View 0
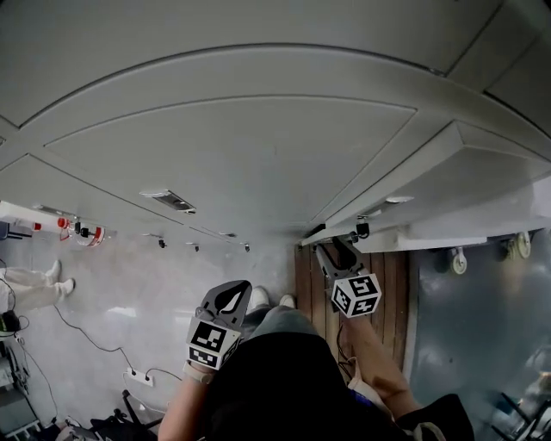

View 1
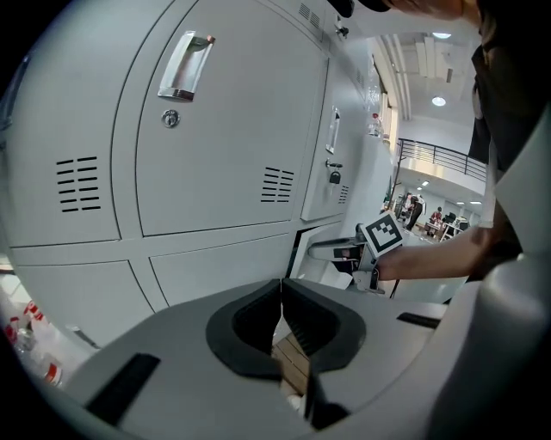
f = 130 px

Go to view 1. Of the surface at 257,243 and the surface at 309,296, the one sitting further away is the surface at 257,243.
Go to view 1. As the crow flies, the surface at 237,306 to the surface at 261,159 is 7.5 in.
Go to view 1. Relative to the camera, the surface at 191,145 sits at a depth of 4.9 in.
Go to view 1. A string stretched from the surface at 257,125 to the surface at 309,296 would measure 8.3 in.
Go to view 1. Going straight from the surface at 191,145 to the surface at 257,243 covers 7.6 in.
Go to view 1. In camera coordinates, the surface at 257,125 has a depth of 6.5 in.
